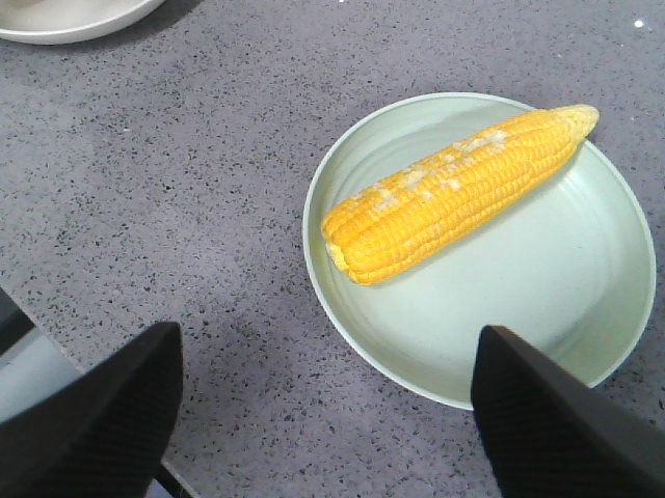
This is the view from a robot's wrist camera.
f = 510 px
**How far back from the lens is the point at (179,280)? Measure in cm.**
29.0

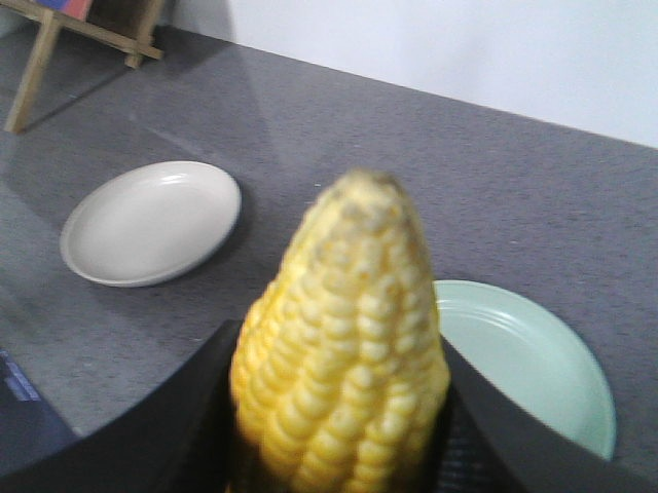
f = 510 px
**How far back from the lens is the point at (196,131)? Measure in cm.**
75.4

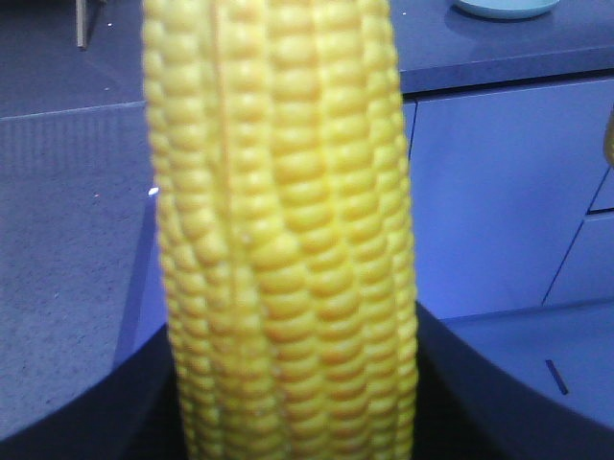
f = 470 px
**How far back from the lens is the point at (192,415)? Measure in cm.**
8.6

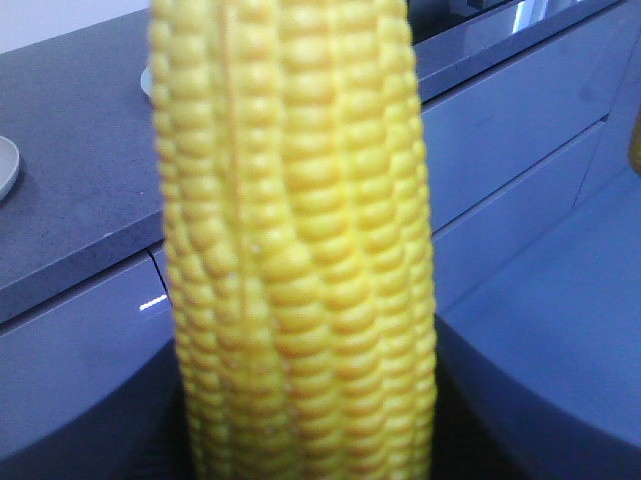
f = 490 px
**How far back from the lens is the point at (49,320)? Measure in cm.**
54.0

